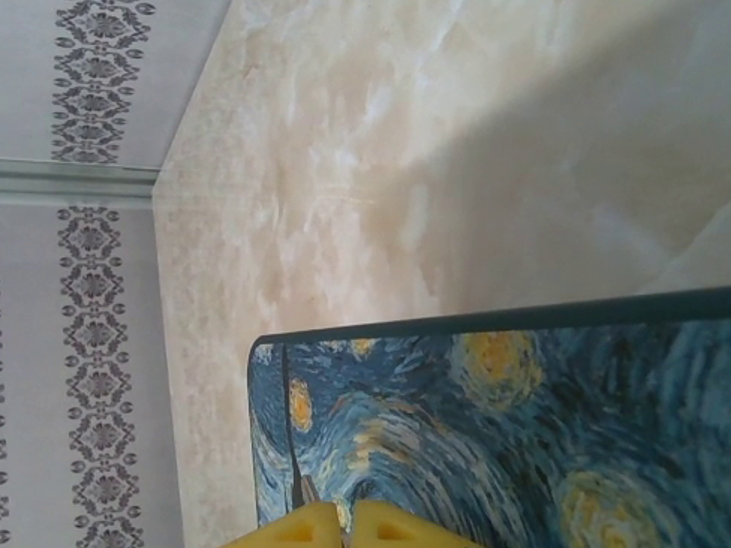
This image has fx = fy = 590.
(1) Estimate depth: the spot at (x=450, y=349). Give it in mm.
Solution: Close to 92 mm.
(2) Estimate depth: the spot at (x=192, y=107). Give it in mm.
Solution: Close to 519 mm.
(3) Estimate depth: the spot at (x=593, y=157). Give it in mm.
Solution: Close to 157 mm.
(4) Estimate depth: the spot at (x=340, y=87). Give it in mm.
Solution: Close to 277 mm.
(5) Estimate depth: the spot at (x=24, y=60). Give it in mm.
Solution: Close to 508 mm.
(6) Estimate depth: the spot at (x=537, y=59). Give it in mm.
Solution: Close to 173 mm.
